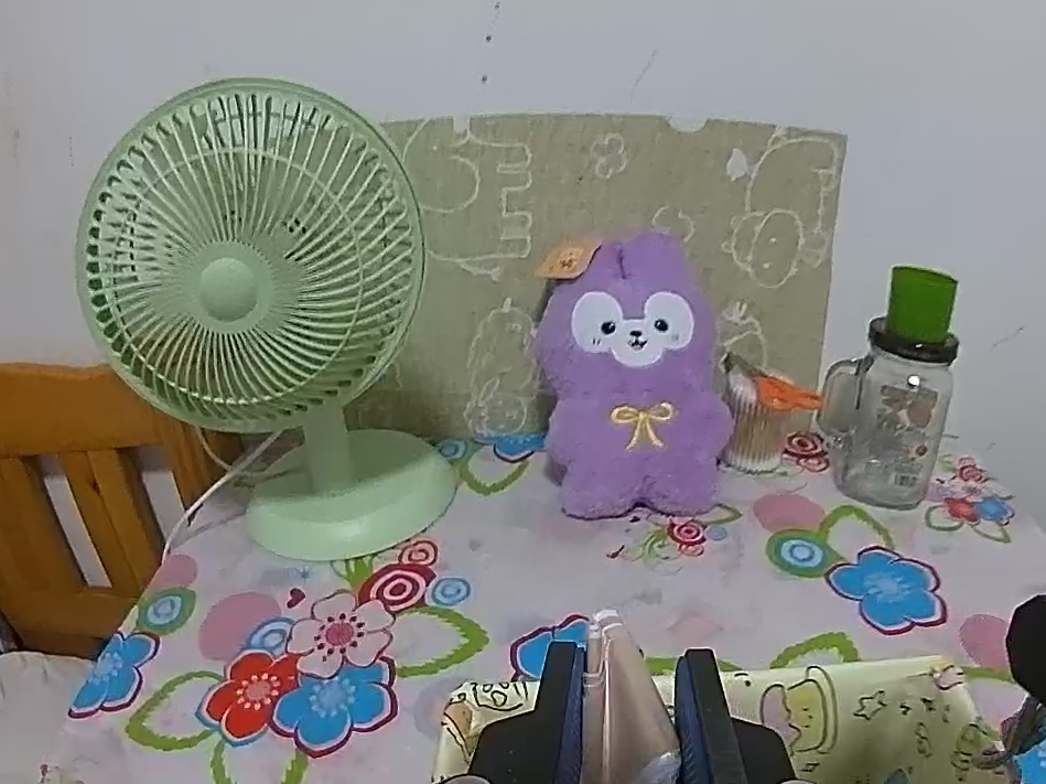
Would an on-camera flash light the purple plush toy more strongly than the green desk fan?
No.
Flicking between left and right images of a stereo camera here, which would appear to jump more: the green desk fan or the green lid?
The green desk fan.
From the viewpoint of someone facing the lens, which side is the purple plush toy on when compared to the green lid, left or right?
Right.
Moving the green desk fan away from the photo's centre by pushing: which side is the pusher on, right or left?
Right.
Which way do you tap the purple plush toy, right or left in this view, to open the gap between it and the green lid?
Left.
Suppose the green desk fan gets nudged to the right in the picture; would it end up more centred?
Yes.
